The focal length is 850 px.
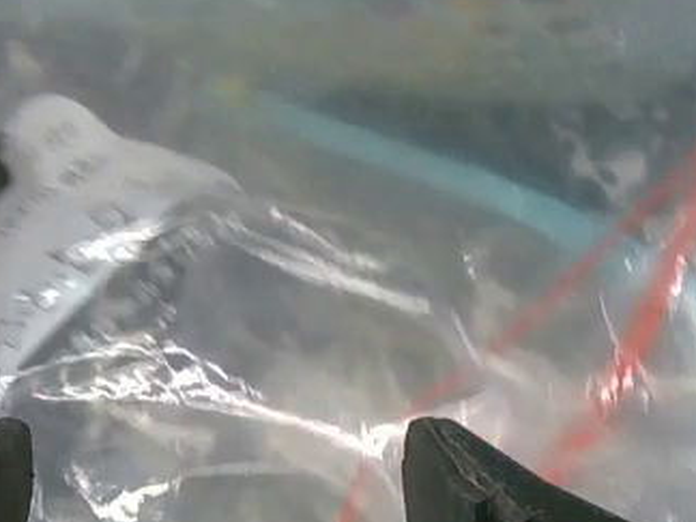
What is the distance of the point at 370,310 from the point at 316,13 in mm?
151

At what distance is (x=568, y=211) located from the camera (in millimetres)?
338

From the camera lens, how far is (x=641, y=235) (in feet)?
1.064

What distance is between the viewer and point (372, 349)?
0.351 m

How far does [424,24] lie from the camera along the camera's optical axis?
260 mm

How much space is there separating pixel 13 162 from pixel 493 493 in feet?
0.497

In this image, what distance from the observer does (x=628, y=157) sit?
33.2cm

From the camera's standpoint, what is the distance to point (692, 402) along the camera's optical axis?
0.945ft

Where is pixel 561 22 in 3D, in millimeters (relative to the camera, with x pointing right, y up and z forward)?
(59, 66, 249)

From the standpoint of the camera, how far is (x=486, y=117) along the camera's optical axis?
1.173 ft

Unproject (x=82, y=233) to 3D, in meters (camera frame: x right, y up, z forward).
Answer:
(-0.073, 0.008, 0.227)

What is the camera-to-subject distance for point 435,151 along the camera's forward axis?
36.1cm

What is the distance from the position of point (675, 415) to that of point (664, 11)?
12.7 centimetres

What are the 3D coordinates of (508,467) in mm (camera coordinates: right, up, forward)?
(22, -28, 116)

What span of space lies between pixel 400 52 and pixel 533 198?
0.301 ft

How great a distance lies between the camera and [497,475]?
11.1 cm
